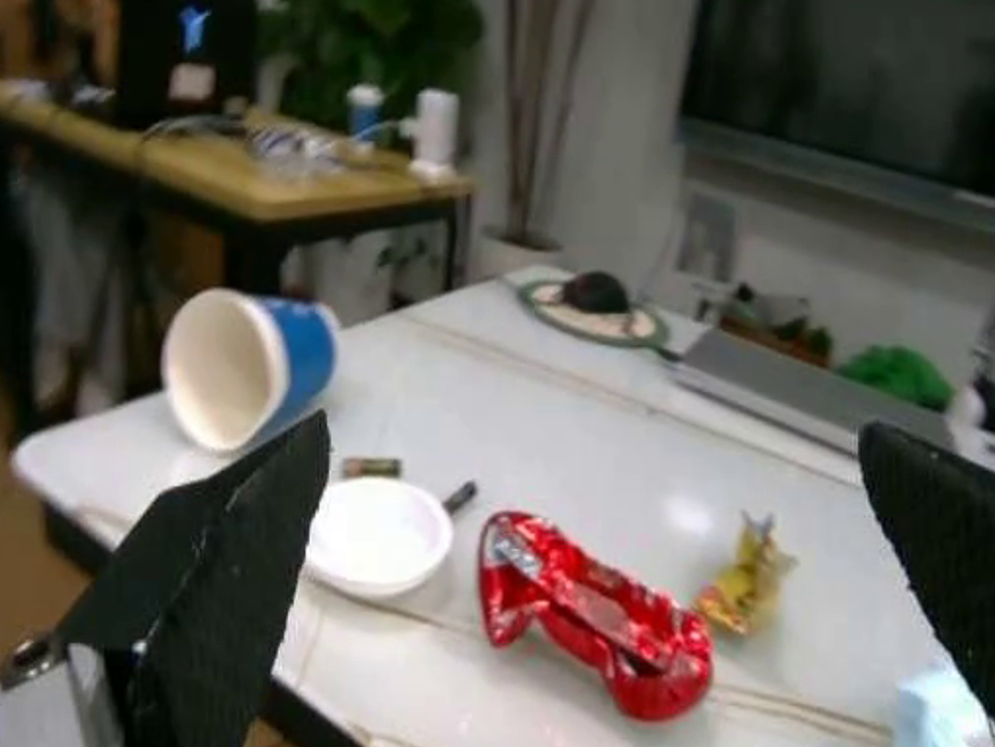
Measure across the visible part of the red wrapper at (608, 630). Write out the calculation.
True size ≈ 12.3 cm
Edge pixels: (478, 561), (710, 684)
Size in the image = √((710 − 478)² + (684 − 561)²) = 263 px
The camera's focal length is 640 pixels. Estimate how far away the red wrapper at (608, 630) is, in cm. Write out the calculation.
Distance from the camera = focal length × true size / size in the image = 640 × 12.3 / 263 = 29.9 cm
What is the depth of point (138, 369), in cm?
204.7
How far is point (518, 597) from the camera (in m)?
0.327
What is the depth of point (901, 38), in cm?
197.6
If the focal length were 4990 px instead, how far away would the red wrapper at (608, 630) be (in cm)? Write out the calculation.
Distance from the camera = focal length × true size / size in the image = 4990 × 12.3 / 263 = 233.4 cm
